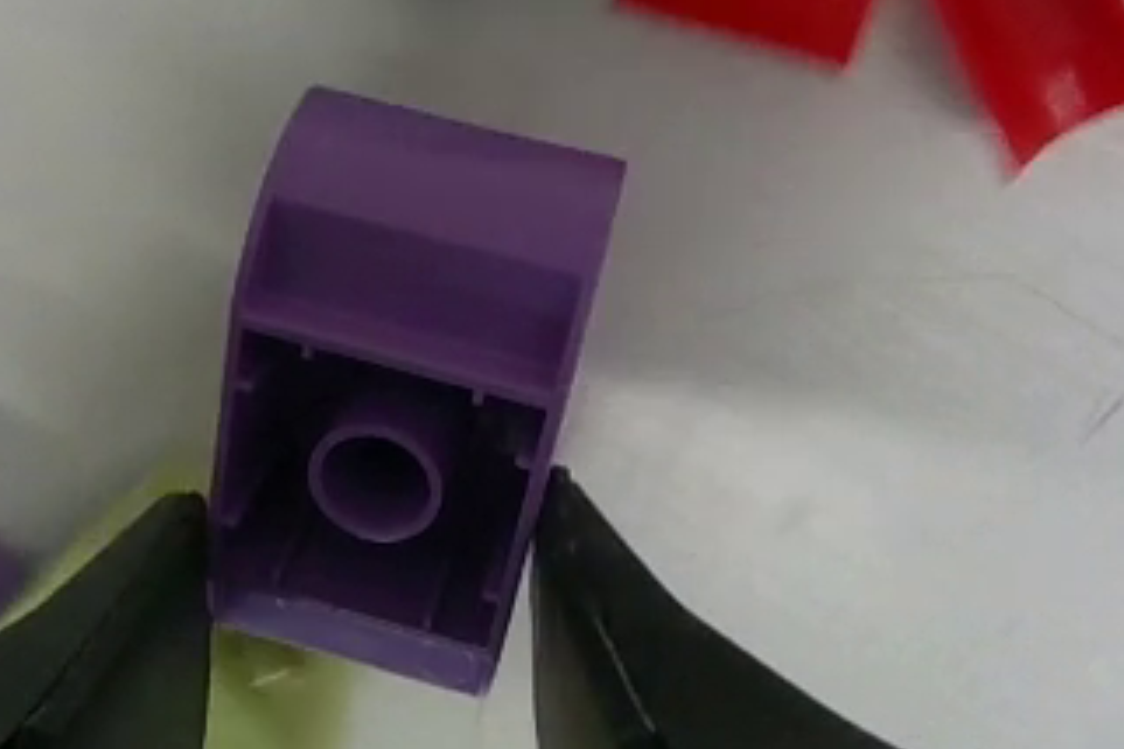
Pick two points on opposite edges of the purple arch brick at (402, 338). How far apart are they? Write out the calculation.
Real span ≈ 5.4 cm
Opposite edges: (323, 647), (458, 122)
Span in pixels = √((458 − 323)² + (647 − 122)²) = 542 px
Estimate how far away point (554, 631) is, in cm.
11.0
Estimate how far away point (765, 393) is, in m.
0.161
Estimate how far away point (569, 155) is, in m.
0.129
